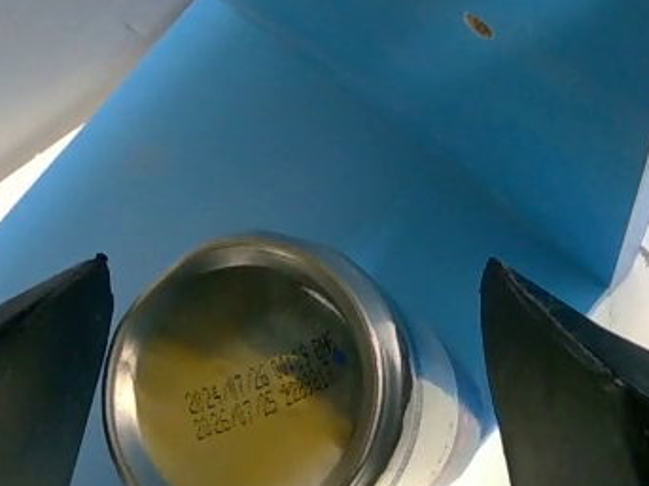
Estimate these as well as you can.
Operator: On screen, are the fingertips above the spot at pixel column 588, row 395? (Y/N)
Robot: Y.
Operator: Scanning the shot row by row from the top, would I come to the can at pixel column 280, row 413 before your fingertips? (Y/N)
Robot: N.
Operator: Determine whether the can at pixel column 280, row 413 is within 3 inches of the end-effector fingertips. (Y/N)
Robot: Y.
